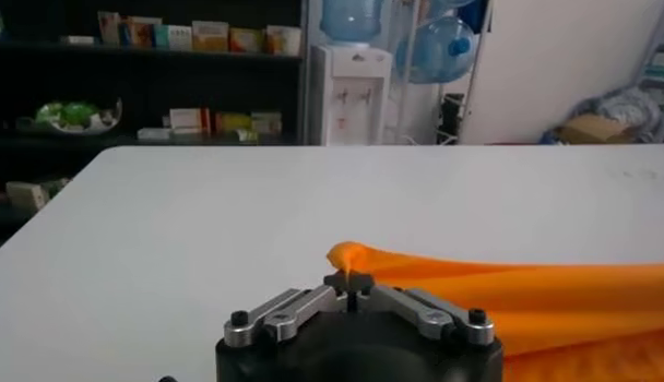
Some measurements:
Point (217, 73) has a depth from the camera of 1.71 meters.
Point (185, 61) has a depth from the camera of 1.65 meters.
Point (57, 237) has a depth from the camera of 0.35 meters.
